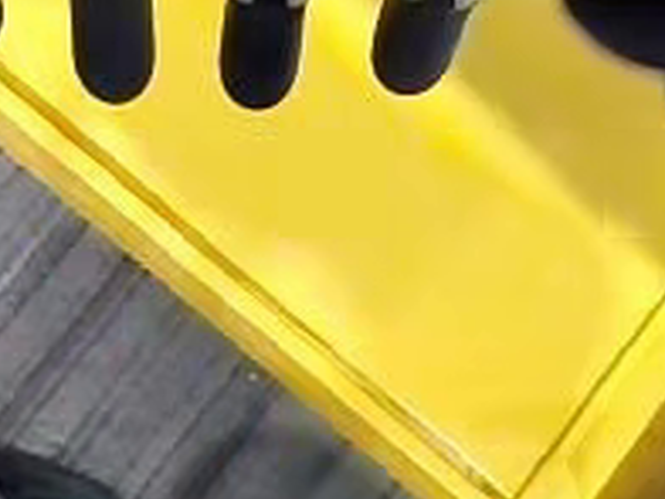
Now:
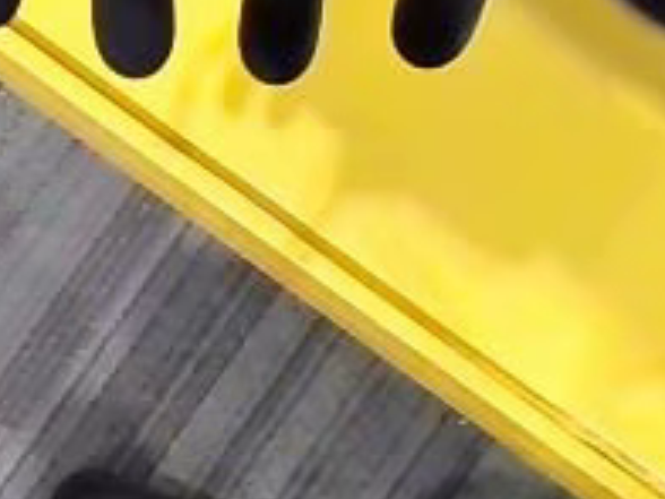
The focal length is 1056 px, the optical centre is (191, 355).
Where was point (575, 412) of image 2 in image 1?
[325, 324]
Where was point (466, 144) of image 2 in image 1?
hidden
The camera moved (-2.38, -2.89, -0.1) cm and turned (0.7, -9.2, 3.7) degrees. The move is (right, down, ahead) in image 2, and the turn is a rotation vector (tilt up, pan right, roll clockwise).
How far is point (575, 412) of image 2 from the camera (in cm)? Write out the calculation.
In image 1: (325, 324)
Lens distortion: small
Without the rotation = (325, 324) rotated by (-0.7, 9.2, -3.7) degrees = (500, 322)
Shift in y = 322 − 412 = -90 px
Pixels from centre = 322 − 355 = -33 px
Depth = (focal length × move down − pixels from centre × move ahead) ÷ shift = (1056 × (-2.89) − (-33) × (-0.1)) ÷ (-90) = (-3051.84 − 3.3) ÷ (-90) = -3055.14 ÷ (-90) = 33.9 cm
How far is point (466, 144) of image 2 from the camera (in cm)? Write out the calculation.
In image 1: hidden, so can't triangulate
Depth by eye ≈ 34.5 cm
